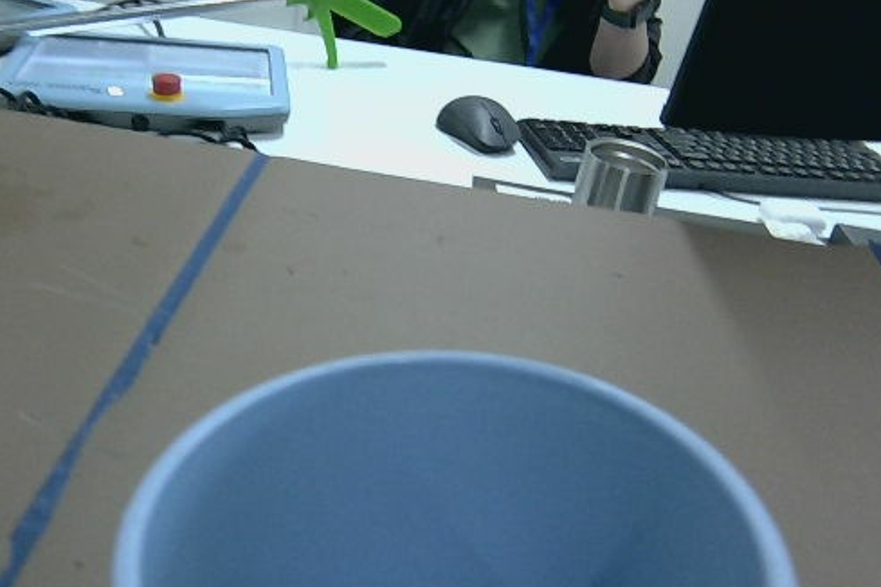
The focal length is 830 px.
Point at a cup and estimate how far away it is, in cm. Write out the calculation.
Pixel: (622, 173)
Edges: (579, 168), (663, 182)
Span in the image = √((663 - 579)² + (182 - 168)²) = 85 px
Actual span ≈ 5.6 cm
Distance from the camera = focal length × actual span / span in the image = 830 × 5.6 / 85 = 54.7 cm
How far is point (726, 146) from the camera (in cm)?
92.2
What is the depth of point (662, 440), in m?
0.15
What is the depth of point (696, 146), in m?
0.91
